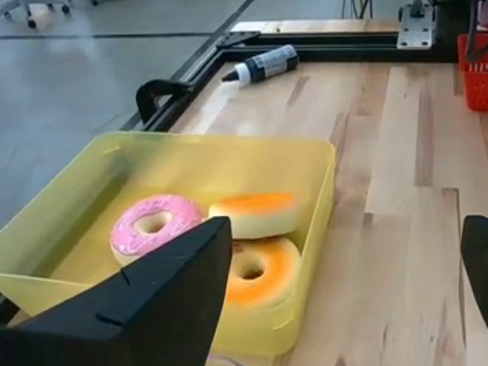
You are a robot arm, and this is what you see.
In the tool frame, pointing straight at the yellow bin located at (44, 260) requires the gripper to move down.
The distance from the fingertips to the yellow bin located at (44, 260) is 0.381 metres.
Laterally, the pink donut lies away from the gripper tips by 0.146 metres left.
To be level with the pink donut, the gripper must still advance 0.269 metres.
